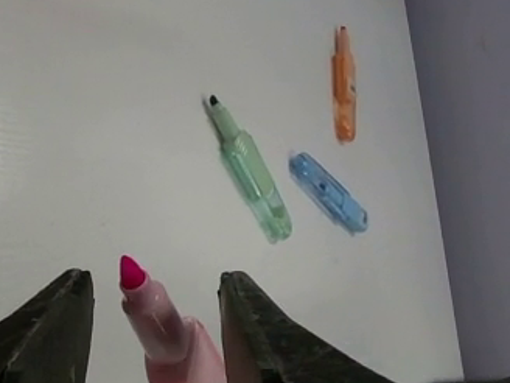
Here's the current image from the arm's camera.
The left/right displacement of the pink highlighter relative to the tool tip is 0.008 meters to the right.
